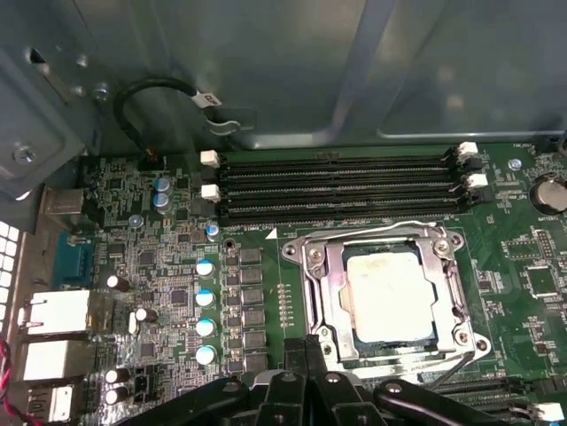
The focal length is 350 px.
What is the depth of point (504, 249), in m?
0.20
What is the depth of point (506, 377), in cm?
17.4
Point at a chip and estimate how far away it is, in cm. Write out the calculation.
Pixel: (254, 361)
Endpoints: (244, 362), (267, 362)
Apparent span = 267 - 244 = 23 px
Actual span ~ 1.0 cm
Distance = focal length * actual span / apparent span = 350 * 1.0 / 23 = 15.2 cm
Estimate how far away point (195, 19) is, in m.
0.13
